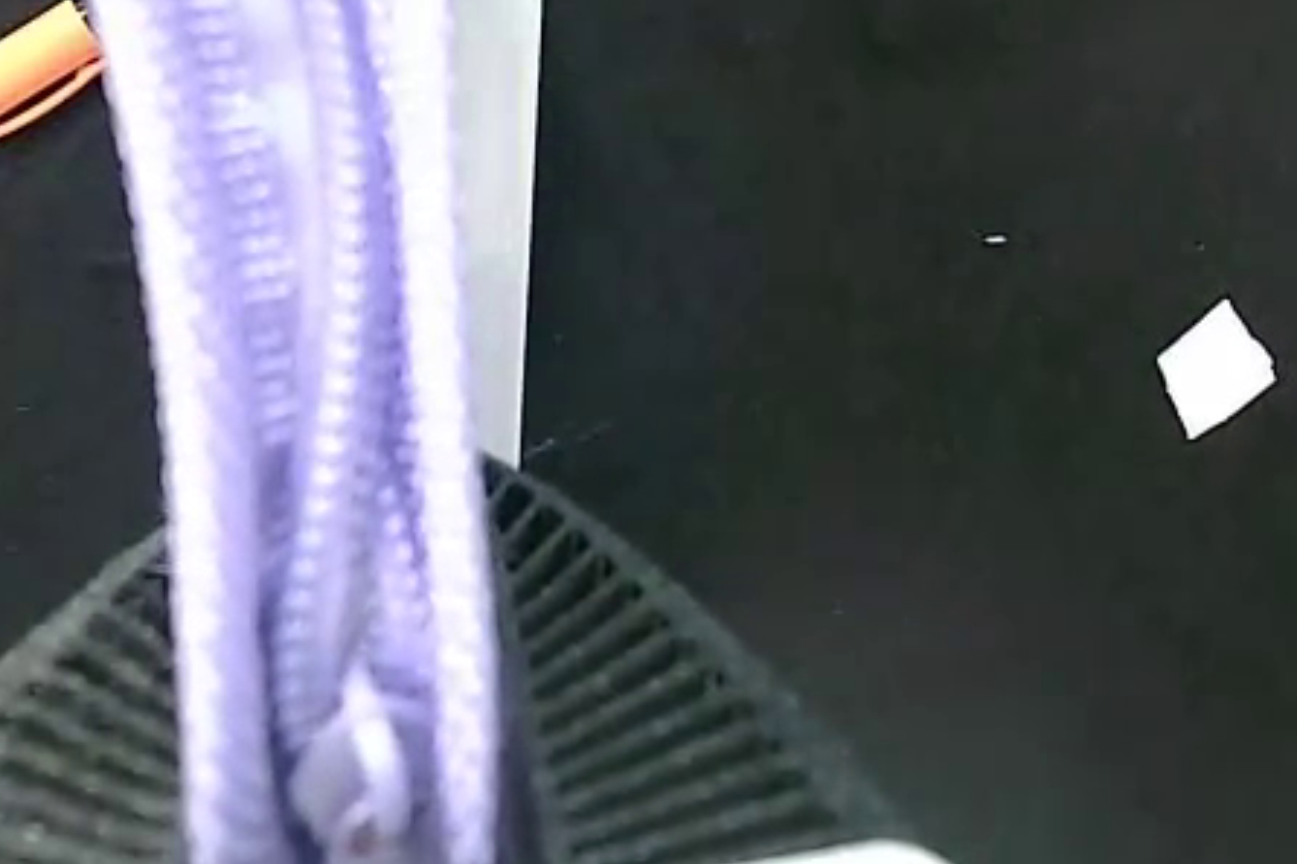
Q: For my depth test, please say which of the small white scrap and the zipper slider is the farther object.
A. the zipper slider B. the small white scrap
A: B.
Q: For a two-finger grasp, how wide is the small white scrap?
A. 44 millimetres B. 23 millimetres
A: B.
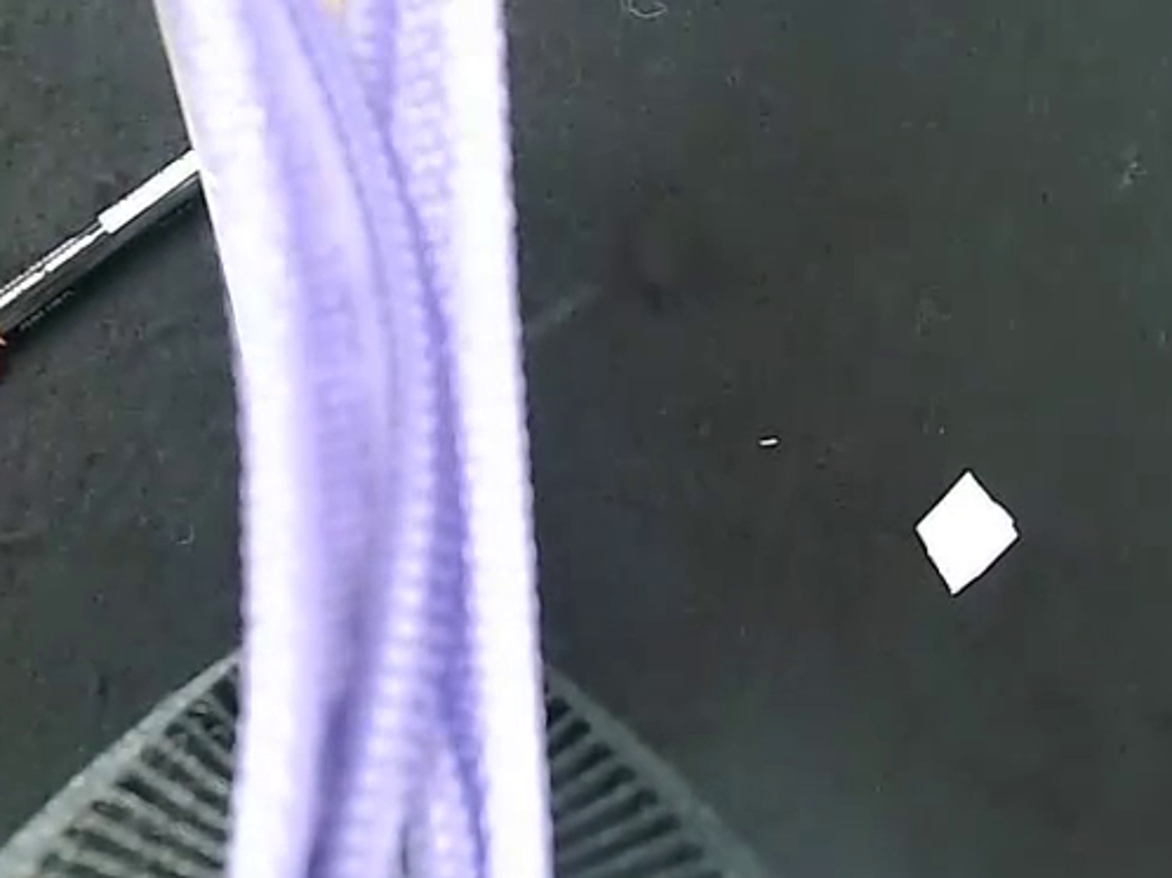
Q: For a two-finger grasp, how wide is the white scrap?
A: 22 millimetres
